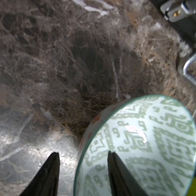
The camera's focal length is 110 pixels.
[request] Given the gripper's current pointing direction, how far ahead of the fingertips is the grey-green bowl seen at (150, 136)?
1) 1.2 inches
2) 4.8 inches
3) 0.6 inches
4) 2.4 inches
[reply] 1)
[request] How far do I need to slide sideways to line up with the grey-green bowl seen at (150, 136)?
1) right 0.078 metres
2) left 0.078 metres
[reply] 1)
